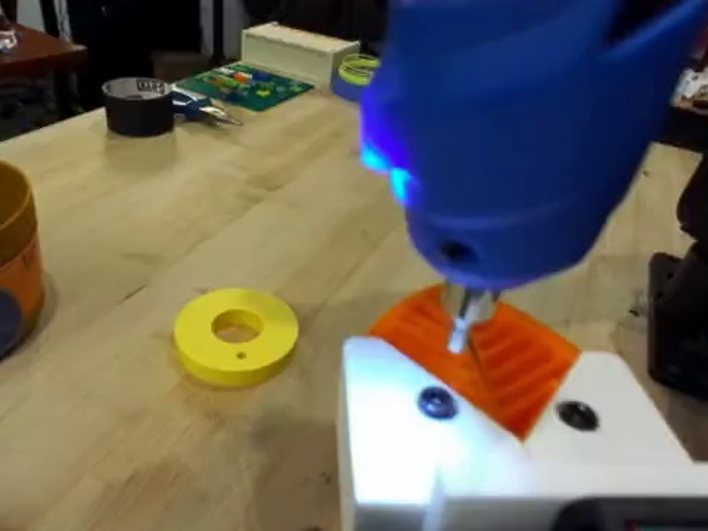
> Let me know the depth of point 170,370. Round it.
36 centimeters
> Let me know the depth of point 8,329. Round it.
34 centimeters
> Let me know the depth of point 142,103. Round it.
64 centimeters
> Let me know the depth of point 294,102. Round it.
84 centimeters
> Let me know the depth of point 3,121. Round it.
277 centimeters
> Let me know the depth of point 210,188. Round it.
58 centimeters
